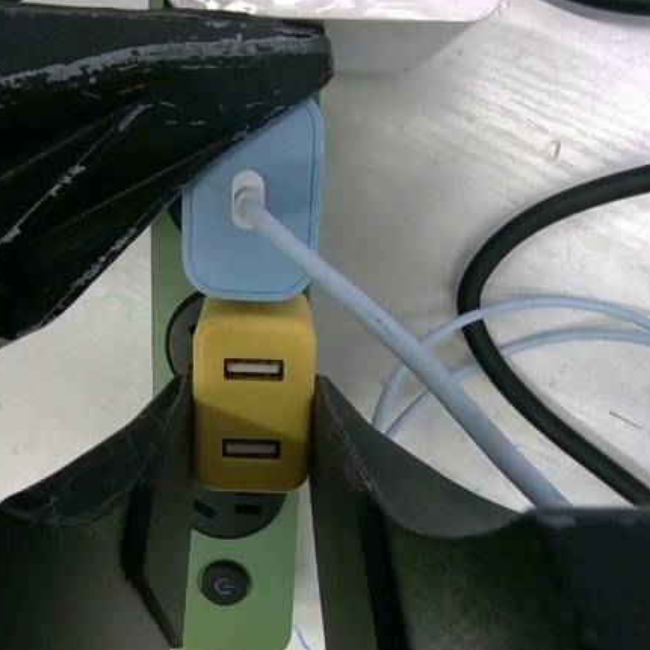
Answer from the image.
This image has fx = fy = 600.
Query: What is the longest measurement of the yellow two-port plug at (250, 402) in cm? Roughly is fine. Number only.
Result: 4
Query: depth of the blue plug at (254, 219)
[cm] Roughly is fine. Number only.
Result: 12
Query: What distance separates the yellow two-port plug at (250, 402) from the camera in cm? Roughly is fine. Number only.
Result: 13
